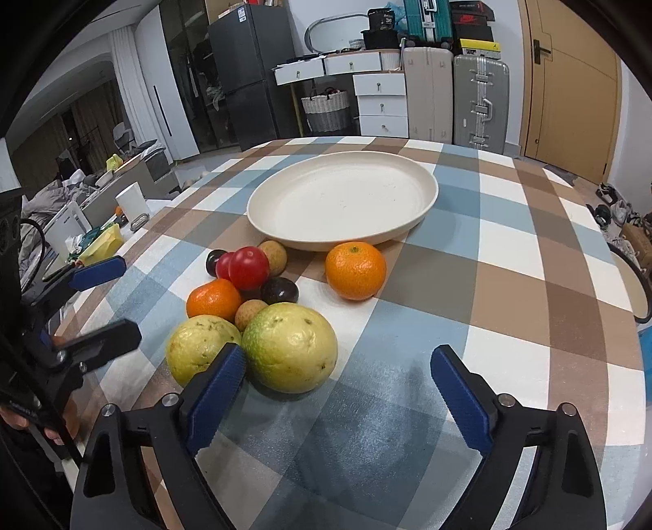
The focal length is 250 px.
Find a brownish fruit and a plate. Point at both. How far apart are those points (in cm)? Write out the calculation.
Brownish fruit: pixel (277, 256), depth: about 18.5 cm
Plate: pixel (324, 201), depth: about 26.4 cm
Offset in the image plane: about 7.6 cm
Depth offset = 26.4 - 18.5 = 7.9 cm
Straight-line distance = sqrt(offset in the image plane^2 + depth offset^2) = sqrt(7.6^2 + 7.9^2) = 11.0 cm
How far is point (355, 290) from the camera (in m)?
0.153
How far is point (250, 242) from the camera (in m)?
0.240
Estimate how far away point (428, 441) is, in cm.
10.3
